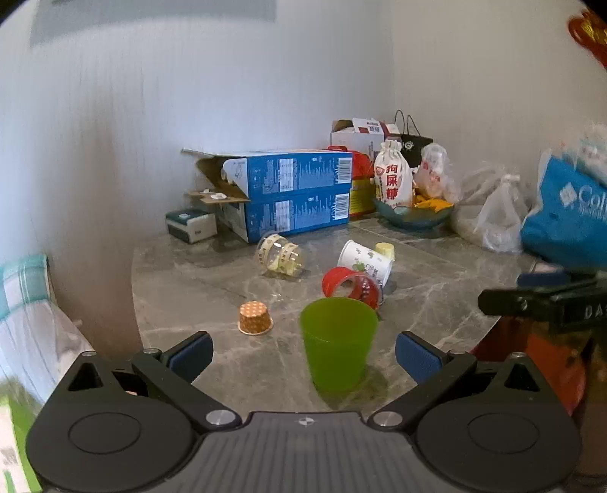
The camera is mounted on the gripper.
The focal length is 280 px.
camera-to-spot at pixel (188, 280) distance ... 51.4 cm
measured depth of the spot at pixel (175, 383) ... 7.2 cm
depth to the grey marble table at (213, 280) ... 51.6 cm
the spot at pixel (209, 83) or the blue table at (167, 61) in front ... not in the image
